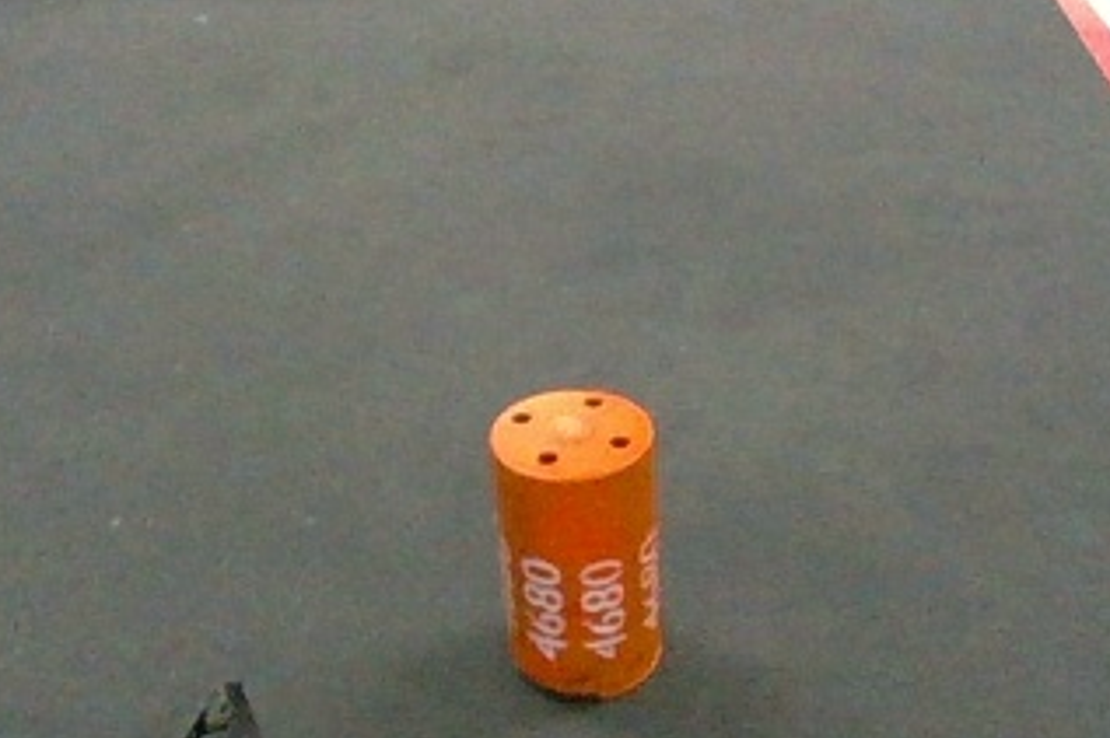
Question: how long is the thing, the orange cap
No need to be exact. Spell it out.
Answer: nine centimetres

Question: Can you estimate how wide the orange cap actually is? No need to be exact. Spell it out.
Answer: four centimetres

Question: Could you estimate how far the orange cap is from the camera? No need to be exact. Spell it out.
Answer: thirty-seven centimetres

